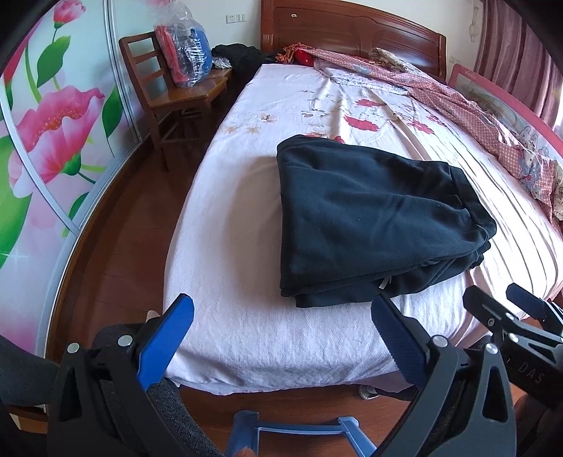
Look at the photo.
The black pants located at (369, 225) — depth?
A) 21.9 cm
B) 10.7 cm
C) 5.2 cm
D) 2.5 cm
A
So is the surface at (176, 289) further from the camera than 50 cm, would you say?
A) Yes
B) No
B
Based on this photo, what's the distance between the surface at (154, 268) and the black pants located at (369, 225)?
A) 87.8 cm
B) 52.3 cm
A
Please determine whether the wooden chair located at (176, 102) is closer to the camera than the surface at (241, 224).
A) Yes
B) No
B
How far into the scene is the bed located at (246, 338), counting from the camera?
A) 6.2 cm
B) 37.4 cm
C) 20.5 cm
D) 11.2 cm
C
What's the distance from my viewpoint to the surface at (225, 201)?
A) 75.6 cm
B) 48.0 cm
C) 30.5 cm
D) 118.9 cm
C
